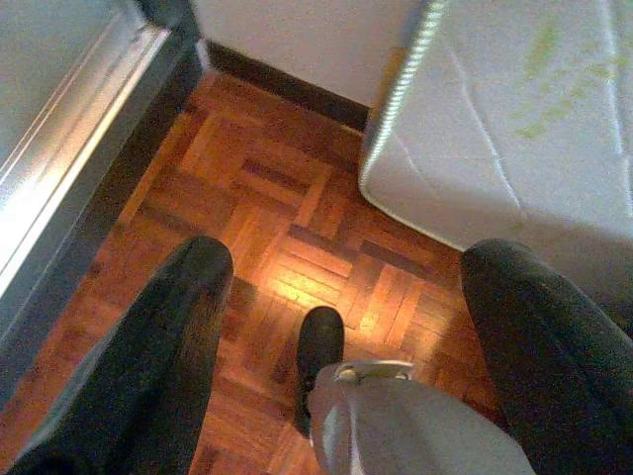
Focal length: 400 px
What's the camera's distance to the surface at x=386, y=200 (centimeters)? Answer in a sentence. -> The camera sees the surface at x=386, y=200 at a depth of 63.4 centimetres.
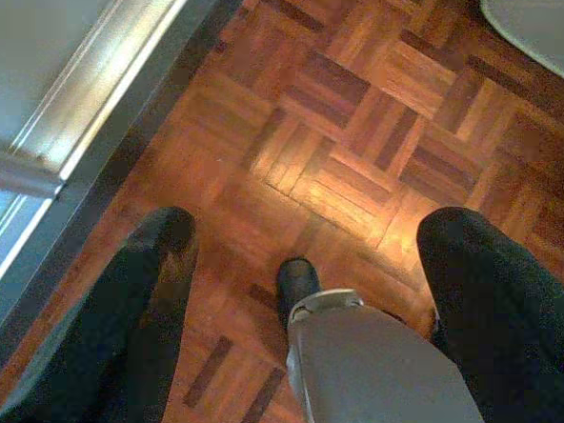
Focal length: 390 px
What's the camera's distance to the surface at x=37, y=70 (centimeters)? Answer in a sentence. -> The camera sees the surface at x=37, y=70 at a depth of 44.7 centimetres.
